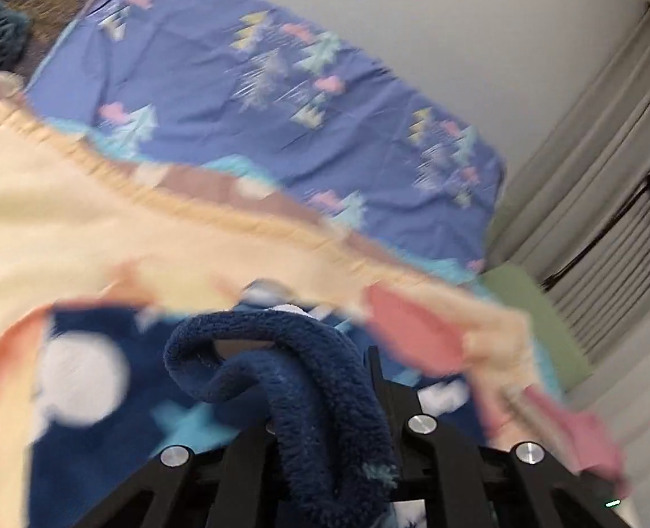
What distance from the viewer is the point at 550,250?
1198 mm

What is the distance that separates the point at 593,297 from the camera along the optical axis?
0.979 metres

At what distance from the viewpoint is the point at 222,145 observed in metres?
0.775

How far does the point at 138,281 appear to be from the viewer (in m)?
0.329

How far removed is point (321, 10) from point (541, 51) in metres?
0.910

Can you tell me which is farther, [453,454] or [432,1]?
[432,1]

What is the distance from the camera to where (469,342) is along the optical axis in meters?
0.626

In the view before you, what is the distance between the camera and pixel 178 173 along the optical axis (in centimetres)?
54.8

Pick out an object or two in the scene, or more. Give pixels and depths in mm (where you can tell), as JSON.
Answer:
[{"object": "purple sheet", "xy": [254, 88], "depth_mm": 775}, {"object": "cream blanket", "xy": [17, 197]}]

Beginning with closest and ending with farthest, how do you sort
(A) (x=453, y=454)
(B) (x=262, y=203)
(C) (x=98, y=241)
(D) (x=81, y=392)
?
(A) (x=453, y=454)
(D) (x=81, y=392)
(C) (x=98, y=241)
(B) (x=262, y=203)

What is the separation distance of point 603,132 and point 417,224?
989 millimetres

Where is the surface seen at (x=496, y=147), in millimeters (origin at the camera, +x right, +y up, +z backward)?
(711, 496, -1281)

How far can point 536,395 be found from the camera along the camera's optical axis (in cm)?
54.5

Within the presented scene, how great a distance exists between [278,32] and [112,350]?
857mm

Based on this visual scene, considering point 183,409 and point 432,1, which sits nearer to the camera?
point 183,409

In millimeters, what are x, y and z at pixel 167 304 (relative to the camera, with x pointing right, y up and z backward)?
(-163, -41, -332)

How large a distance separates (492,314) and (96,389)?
747 mm

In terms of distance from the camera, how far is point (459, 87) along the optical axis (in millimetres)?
1084
